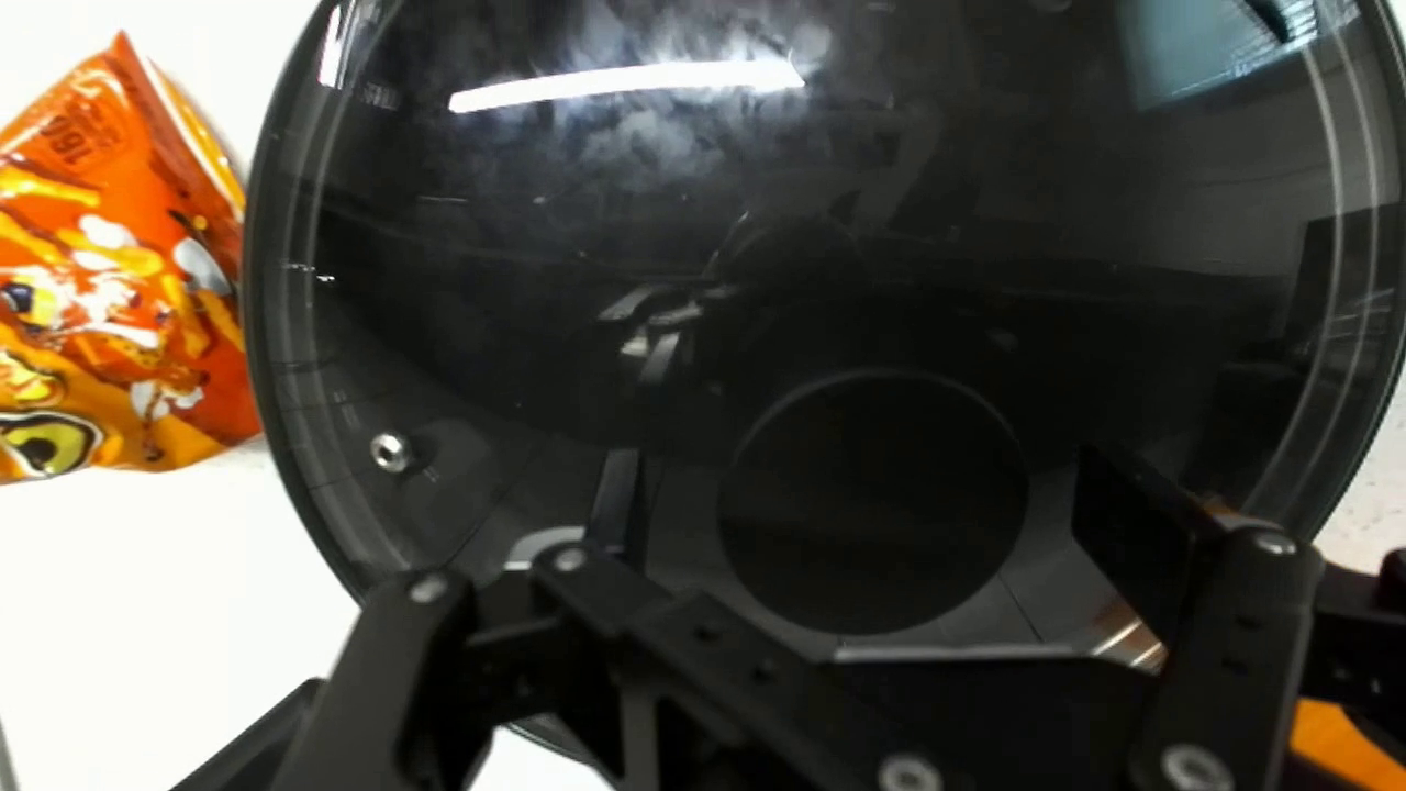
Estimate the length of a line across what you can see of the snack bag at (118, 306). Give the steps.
True span ≈ 10.8 cm
Edge pixels: (103, 53), (129, 467)
Span in the image = √((129 - 103)² + (467 - 53)²) = 415 px
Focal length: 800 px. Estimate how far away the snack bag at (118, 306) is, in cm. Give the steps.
Distance from the camera = focal length × true span / span in the image = 800 × 10.8 / 415 = 20.8 cm
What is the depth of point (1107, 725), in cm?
8.3
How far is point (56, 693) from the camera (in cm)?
31.7
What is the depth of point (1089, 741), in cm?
8.1
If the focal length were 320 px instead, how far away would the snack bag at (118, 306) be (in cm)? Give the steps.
Distance from the camera = focal length × true span / span in the image = 320 × 10.8 / 415 = 8.3 cm
